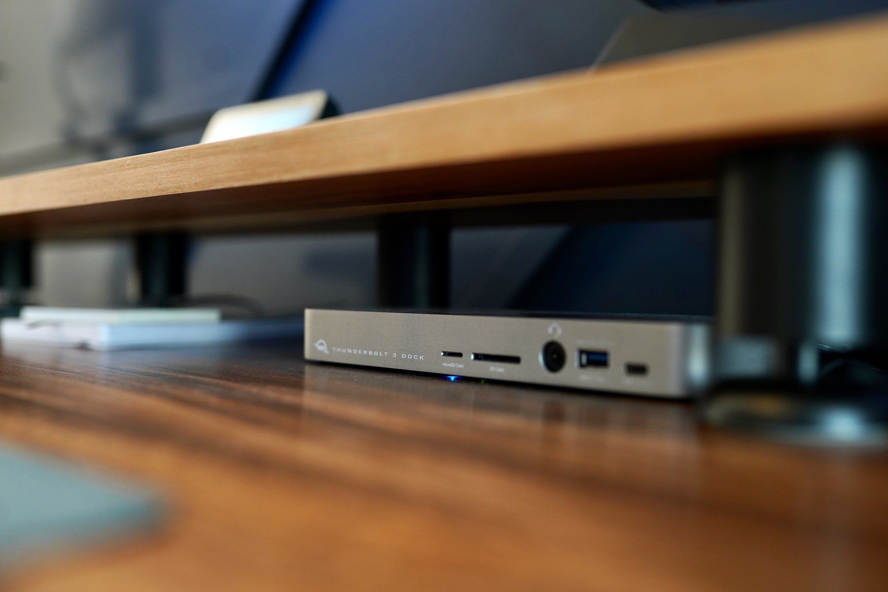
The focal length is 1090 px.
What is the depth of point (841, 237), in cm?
45.8
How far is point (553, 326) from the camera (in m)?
0.544
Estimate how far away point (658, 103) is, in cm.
46.3
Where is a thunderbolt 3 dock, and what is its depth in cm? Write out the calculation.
Location: (522, 347)
Endpoints: (305, 333), (707, 362)
Size in pixels = √((707 − 305)² + (362 − 333)²) = 403 px
Actual size ≈ 20.5 cm
Distance from the camera = focal length × actual size ÷ size in pixels = 1090 × 20.5 ÷ 403 = 55.4 cm
